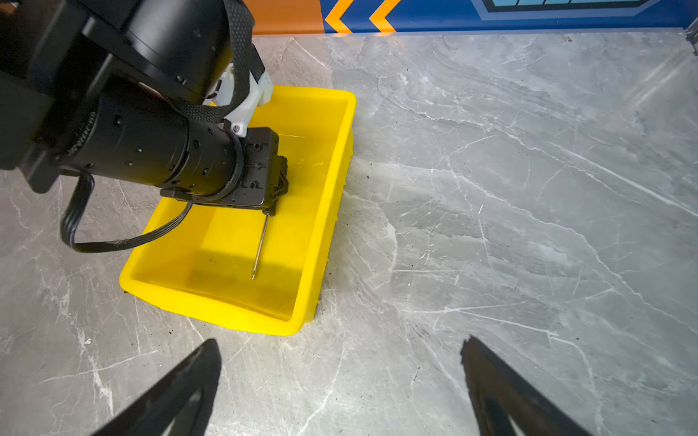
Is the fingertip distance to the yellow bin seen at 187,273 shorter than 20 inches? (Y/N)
Y.
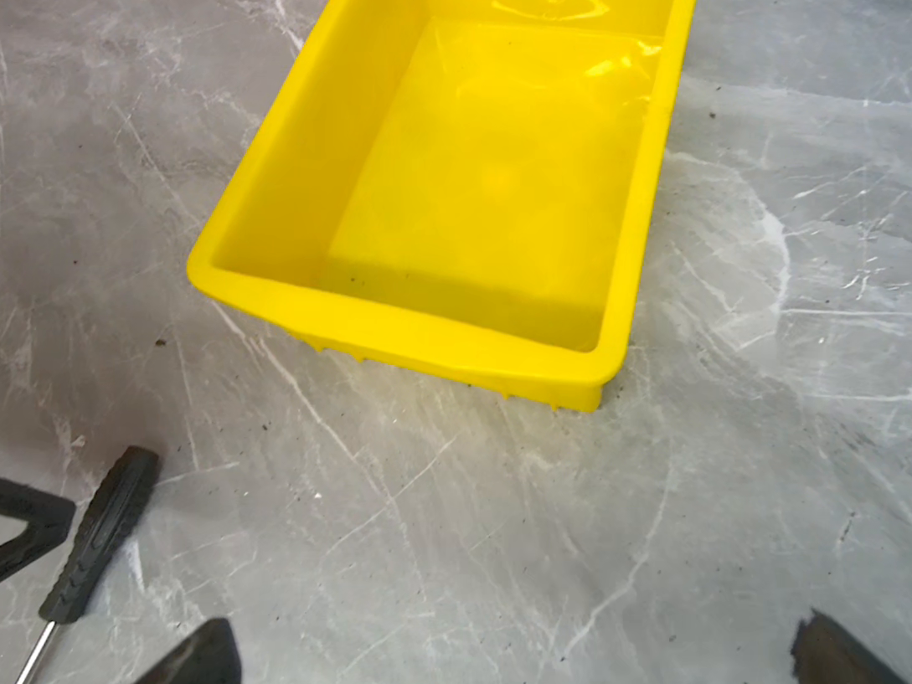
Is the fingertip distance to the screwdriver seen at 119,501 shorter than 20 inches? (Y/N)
Y.
